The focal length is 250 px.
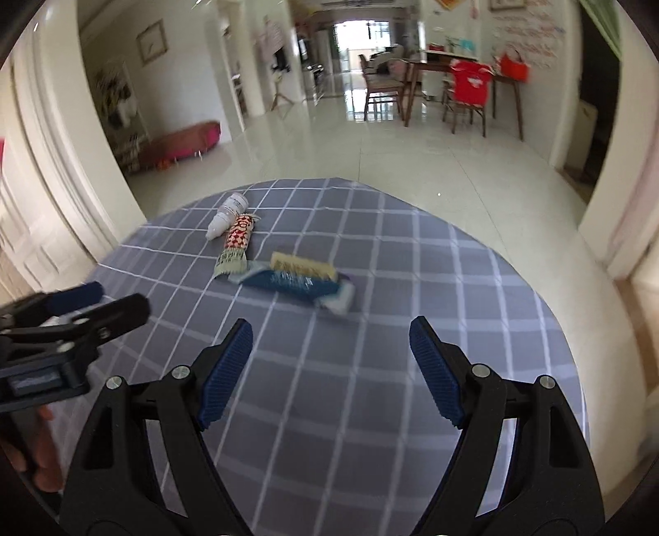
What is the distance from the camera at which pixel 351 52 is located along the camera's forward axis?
12.166 feet

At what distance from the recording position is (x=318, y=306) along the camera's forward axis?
0.166 meters

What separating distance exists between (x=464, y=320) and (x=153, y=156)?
343.5cm

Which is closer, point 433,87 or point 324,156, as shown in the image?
point 324,156

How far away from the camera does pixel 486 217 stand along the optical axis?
1234 millimetres

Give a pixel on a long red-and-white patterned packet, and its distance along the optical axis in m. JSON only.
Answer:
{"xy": [237, 243], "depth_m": 0.215}

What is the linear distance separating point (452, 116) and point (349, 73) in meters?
2.712

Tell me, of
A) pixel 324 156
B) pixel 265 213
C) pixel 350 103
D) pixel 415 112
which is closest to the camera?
pixel 265 213

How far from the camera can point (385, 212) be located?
225 mm

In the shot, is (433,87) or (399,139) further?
(433,87)

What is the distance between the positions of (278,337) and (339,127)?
2707mm

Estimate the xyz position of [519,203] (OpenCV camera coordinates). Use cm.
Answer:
(121.9, -32.6, 128.8)

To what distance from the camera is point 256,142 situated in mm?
2494

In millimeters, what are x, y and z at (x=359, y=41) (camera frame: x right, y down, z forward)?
(526, -3957, 3479)

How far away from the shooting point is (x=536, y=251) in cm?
101.3

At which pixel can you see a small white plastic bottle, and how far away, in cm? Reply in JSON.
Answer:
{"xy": [225, 216], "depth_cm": 23.6}

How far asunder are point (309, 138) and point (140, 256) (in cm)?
238.5

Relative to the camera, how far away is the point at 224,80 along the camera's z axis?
2.261 metres

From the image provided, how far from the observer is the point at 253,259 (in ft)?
0.676
